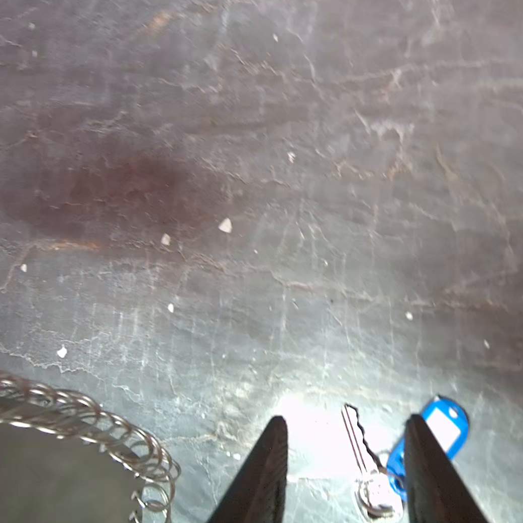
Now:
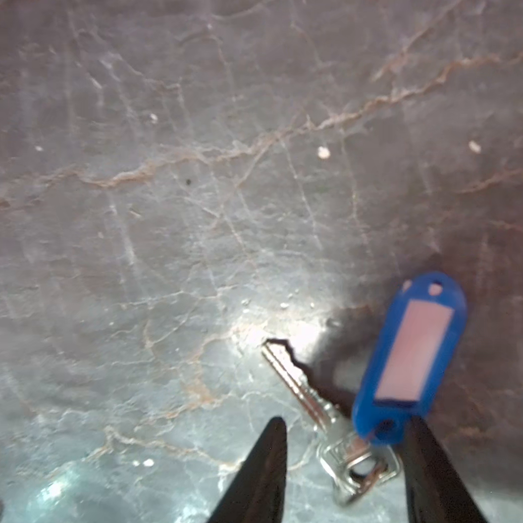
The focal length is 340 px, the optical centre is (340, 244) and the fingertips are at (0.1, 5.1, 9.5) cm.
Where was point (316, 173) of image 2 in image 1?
[402, 324]
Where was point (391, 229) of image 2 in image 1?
[433, 369]
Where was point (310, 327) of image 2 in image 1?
[372, 406]
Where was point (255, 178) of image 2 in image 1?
[369, 314]
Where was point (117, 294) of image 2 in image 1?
[265, 343]
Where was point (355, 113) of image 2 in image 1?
[431, 304]
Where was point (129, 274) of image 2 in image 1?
[277, 336]
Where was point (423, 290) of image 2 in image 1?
[445, 408]
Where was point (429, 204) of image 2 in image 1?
[457, 364]
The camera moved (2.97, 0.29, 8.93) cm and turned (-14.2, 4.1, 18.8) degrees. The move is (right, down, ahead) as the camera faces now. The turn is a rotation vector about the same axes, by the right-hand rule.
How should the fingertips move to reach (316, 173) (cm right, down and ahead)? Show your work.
Same point in image 1: (402, 324)
Lens distortion: small
Without the rotation = (402, 324) rotated by (14.2, -4.1, -18.8) degrees = (385, 220)
Disparity in x = 385 - 316 = 69 px
Pixels from centre = 385 - 340 = 45 px
Depth = (focal length × move right - pixels from centre × move ahead) / disparity = (340 × 2.97 - 45 × 8.93) / 69 = (1009.8 - 401.85) / 69 = 607.95 / 69 = 8.8 cm
Right of the camera = (x - centre x) × depth / focal length = (316 - 340) × 8.8 / 340 = -0.6 cm
Down from the camera = (y - centre y) × depth / focal length = (173 - 244) × 8.8 / 340 = -1.8 cm
From the fingertips = (right, down, depth) - fingertips = (-0.6, -1.8, 8.8) - (0.1, 5.1, 9.5) = (-0.7, -6.9, -0.7) cm
If I closed now, would that point be between the fingertips? no
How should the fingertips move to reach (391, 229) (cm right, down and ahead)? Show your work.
Same point in image 1: (433, 369)
Lens distortion: small, but non-square pixels can throw off triangulation
Depth ≈ 9.1 cm
Right of the camera = (x - centre x) × depth / focal length = (391 - 340) × 9.1 / 340 = 1.4 cm
Down from the camera = (y - centre y) × depth / focal length = (229 - 244) × 9.1 / 340 = -0.4 cm
From the fingertips = (right, down, depth) - fingertips = (1.4, -0.4, 9.1) - (0.1, 5.1, 9.5) = (1.3, -5.5, -0.4) cm
If I closed now, would that point be between the fingertips? no
